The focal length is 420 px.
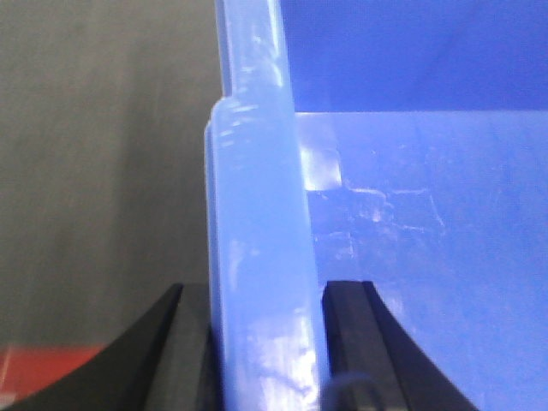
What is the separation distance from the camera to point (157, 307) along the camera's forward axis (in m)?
0.097

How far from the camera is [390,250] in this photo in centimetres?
28.4

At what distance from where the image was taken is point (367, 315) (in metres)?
0.093

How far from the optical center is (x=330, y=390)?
0.083 meters

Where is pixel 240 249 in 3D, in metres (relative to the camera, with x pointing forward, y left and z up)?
(0.098, 0.005, -0.014)

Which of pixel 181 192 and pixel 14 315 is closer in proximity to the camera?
pixel 14 315

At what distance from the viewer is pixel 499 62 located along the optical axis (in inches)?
10.98

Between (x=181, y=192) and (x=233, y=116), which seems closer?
(x=233, y=116)

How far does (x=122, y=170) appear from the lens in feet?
1.643

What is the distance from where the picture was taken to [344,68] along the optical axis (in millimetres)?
270

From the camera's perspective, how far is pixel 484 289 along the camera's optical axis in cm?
28.1

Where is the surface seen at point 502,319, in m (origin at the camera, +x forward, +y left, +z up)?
(0.275, -0.153, -0.085)

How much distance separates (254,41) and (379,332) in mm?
90

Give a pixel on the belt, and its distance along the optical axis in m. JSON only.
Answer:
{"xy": [95, 154], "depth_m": 0.512}

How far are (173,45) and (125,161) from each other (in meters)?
0.209

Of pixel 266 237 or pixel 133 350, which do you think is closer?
pixel 133 350

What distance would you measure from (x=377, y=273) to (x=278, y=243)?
0.643 feet

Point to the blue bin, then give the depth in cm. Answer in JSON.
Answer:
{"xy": [419, 258], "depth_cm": 28.5}

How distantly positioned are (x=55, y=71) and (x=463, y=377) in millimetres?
587
